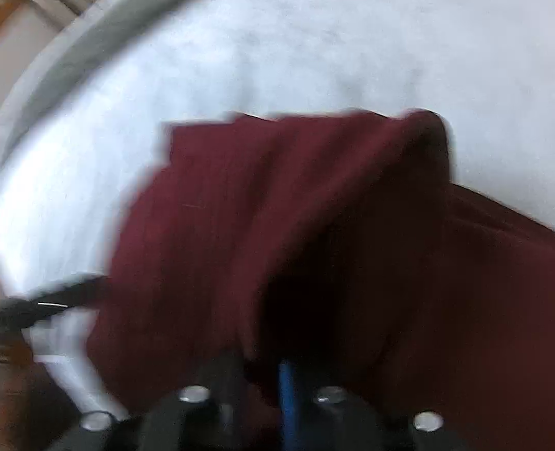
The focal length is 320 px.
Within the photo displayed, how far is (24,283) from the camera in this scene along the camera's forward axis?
361 mm

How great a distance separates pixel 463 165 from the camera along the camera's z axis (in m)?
0.184

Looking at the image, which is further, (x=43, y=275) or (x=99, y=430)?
(x=43, y=275)

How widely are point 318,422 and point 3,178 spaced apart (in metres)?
0.860

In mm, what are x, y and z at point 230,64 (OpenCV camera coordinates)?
(-52, -194, 339)

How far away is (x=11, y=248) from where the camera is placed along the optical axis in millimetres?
427

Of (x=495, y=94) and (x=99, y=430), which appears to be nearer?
(x=99, y=430)

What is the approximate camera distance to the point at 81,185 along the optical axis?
366 millimetres

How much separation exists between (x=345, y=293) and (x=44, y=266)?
41.5 centimetres

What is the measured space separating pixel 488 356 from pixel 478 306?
2.7cm

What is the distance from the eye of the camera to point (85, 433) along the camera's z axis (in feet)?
0.177

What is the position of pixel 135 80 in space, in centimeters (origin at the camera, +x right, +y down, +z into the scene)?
(-22.1, -23.8, 43.3)

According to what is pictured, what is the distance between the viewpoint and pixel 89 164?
1.242 feet

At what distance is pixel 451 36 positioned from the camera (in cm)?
23.4

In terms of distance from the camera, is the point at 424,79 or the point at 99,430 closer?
the point at 99,430

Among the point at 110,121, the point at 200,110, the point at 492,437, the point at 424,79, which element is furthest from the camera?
the point at 110,121

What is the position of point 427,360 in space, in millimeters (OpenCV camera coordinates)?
(73, 62, 129)

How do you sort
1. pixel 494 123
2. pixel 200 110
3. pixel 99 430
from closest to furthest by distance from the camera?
pixel 99 430 < pixel 494 123 < pixel 200 110

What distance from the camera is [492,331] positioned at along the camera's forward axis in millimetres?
129

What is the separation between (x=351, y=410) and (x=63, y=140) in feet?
1.976

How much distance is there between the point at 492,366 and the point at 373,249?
95 millimetres

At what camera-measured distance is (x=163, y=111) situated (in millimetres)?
352

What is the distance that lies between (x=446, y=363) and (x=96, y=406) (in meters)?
0.289
